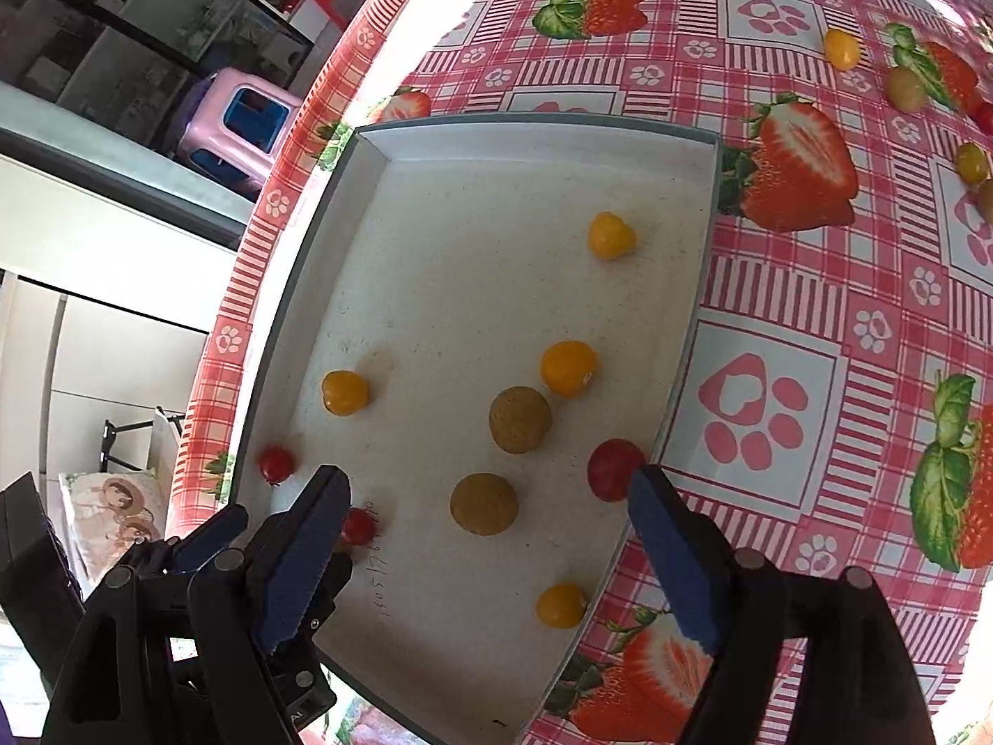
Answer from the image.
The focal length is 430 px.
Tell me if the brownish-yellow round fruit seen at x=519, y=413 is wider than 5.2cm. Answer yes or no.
no
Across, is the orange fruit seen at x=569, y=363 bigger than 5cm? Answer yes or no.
no
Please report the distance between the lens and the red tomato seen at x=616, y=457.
14.6cm
